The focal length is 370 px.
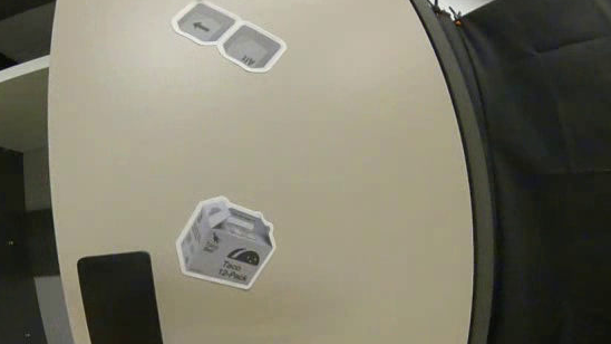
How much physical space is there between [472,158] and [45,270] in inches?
22.11

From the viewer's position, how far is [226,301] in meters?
0.182

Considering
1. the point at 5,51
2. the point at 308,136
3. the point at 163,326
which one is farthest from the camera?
the point at 5,51

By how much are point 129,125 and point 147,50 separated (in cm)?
5.9

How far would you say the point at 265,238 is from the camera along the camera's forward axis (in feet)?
0.631

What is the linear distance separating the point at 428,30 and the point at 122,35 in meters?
0.218

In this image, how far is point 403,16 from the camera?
248 mm

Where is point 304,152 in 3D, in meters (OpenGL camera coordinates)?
(0.000, 0.013, -0.207)

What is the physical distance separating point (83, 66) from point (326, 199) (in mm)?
177

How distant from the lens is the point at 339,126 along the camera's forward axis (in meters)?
0.215

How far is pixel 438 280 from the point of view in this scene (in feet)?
0.695

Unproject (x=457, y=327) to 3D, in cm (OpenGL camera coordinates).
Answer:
(11.2, -11.0, -21.0)

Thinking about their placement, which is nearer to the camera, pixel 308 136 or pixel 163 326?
pixel 163 326

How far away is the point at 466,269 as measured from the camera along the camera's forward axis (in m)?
0.218

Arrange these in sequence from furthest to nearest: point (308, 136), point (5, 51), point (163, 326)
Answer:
1. point (5, 51)
2. point (308, 136)
3. point (163, 326)

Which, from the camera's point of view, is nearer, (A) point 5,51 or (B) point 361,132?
(B) point 361,132

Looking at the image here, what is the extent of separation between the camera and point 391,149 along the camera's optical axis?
22.0 centimetres

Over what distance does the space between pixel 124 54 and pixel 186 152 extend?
87mm

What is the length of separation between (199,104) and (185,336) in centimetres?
15.3

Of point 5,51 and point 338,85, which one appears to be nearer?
point 338,85

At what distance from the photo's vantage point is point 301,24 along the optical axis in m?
0.227

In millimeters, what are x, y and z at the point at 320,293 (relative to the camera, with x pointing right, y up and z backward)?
(11, -77, -194)

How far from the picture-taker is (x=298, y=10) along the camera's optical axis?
0.229 m
